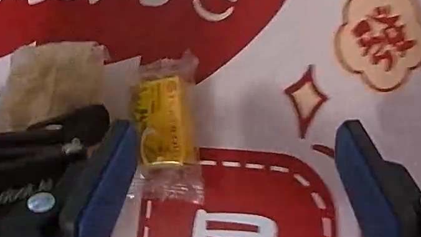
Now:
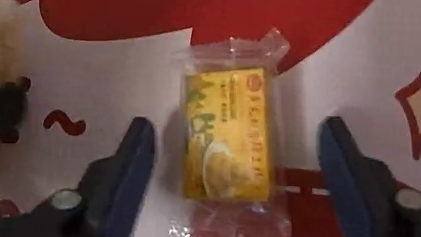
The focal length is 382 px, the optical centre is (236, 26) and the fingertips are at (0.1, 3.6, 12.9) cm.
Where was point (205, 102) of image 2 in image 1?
[141, 101]
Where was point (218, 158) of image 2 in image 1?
[150, 138]
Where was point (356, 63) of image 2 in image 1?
[254, 71]
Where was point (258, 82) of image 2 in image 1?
[174, 85]
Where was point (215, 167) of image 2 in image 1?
[149, 144]
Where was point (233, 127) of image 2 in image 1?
[158, 116]
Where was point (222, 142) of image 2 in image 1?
[152, 127]
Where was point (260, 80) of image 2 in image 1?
[175, 84]
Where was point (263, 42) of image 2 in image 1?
[182, 60]
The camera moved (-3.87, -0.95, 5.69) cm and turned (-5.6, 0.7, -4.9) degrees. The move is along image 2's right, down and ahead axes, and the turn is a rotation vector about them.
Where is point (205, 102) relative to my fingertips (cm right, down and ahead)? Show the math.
Same point in image 1: (141, 101)
Lens distortion: too large to triangulate
Depth by eye ≈ 11.7 cm
Right of the camera = (x - centre x) · depth / focal length = (205 - 236) · 11.7 / 382 = -0.9 cm
Down from the camera = (y - centre y) · depth / focal length = (102 - 26) · 11.7 / 382 = 2.3 cm
Offset = (right, down, depth) - fingertips = (-0.9, 2.3, 11.7) - (0.1, 3.6, 12.9) = (-1.0, -1.3, -1.2) cm
Is that point where the fingertips would close? maybe
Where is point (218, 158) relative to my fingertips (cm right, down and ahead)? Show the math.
Same point in image 1: (150, 138)
Lens distortion: too large to triangulate
Depth by eye ≈ 11.0 cm
Right of the camera ≈ -0.5 cm
Down from the camera ≈ 4.0 cm
Offset = (right, down, depth) - fingertips = (-0.5, 4.0, 11.0) - (0.1, 3.6, 12.9) = (-0.6, 0.4, -1.9) cm
Is that point where the fingertips would close? yes
